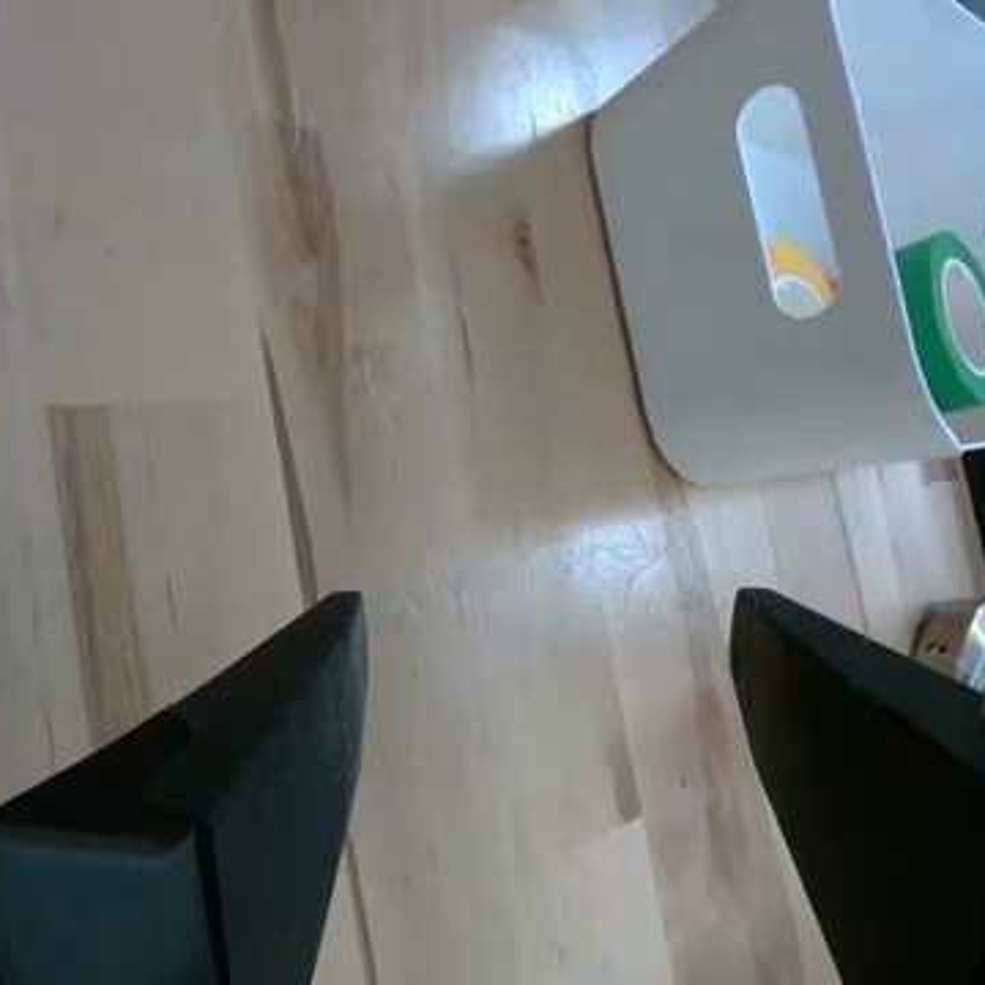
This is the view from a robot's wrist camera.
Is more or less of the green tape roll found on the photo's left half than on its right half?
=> less
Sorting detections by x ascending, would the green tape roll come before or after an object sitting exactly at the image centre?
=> after
